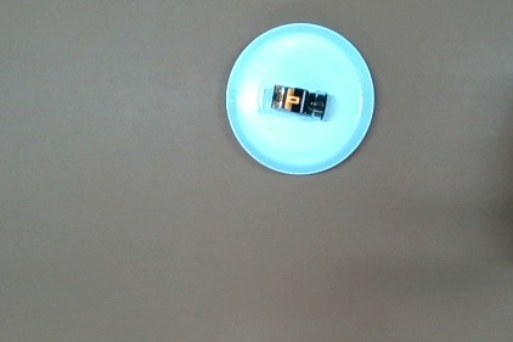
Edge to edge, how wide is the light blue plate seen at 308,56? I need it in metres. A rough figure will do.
About 0.19 m
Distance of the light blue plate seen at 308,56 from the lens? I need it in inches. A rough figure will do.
About 23 in
